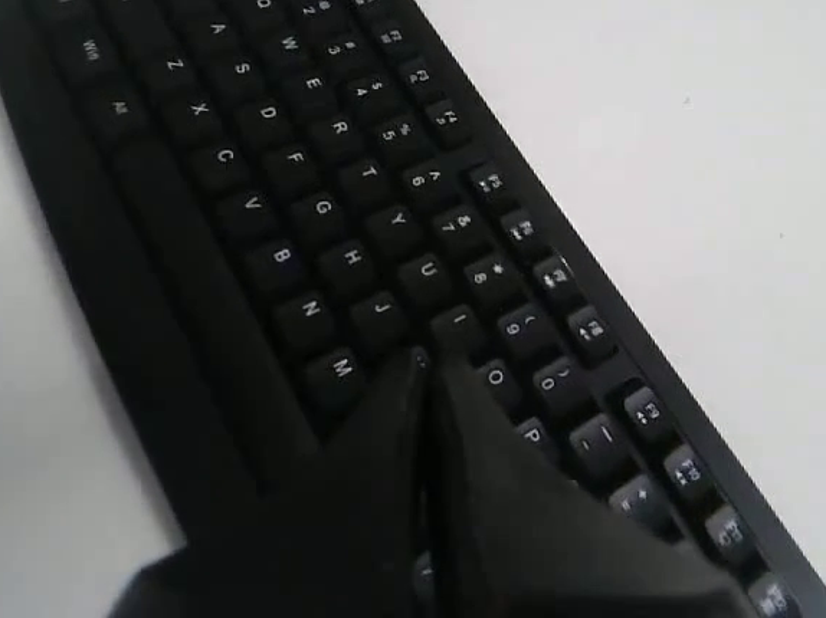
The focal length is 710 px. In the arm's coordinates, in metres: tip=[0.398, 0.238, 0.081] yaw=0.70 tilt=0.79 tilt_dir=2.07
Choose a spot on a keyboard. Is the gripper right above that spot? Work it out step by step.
Keyboard: at (284, 193)
Going straight down, the gripper lands at: (347, 491)
Error right in the picture ≈ -0.027 m
Error up in the picture ≈ 0.086 m
Picture right, in the arm's axes = (cos(yaw), sin(yaw)) = (cos(0.70), sin(0.70)) = (0.765, 0.644)
Picture up, in the arm's axes = (-sin(yaw), cos(yaw)) = (-0.644, 0.765)
Move = error right × picture right + error up × picture up = -0.027 × (0.765, 0.644) + 0.086 × (-0.644, 0.765) = (-0.076, 0.048) m
New position = tip + move = (0.398, 0.238) + (-0.076, 0.048) = (0.322, 0.286) m
Distance to move = √((-0.076)² + 0.048²) = 0.090 m
Lined up (within 0.02 m)? 0.090 ≥ 0.02, so no
